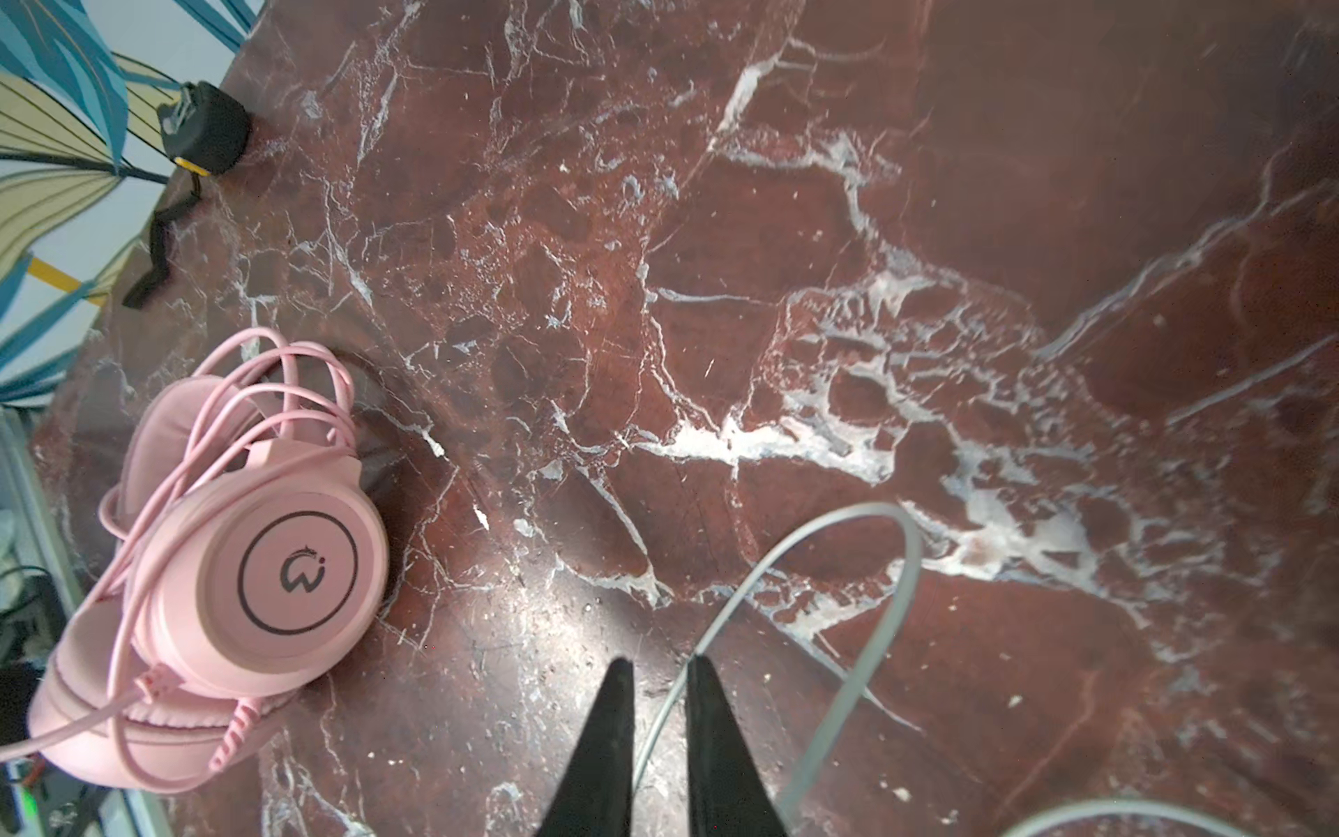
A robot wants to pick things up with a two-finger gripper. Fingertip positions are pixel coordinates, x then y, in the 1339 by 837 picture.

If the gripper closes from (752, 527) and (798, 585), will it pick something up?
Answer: Yes

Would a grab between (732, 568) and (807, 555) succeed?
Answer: No

